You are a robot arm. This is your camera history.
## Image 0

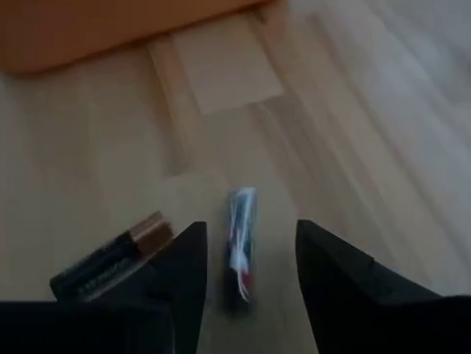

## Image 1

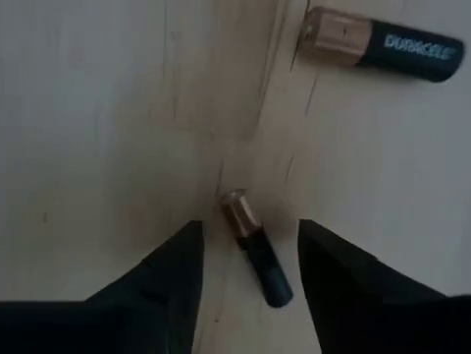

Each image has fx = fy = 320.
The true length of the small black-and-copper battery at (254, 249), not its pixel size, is 45 millimetres.
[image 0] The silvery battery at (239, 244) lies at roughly 112 millimetres from the camera.
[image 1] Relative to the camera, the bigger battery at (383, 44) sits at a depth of 92 millimetres.
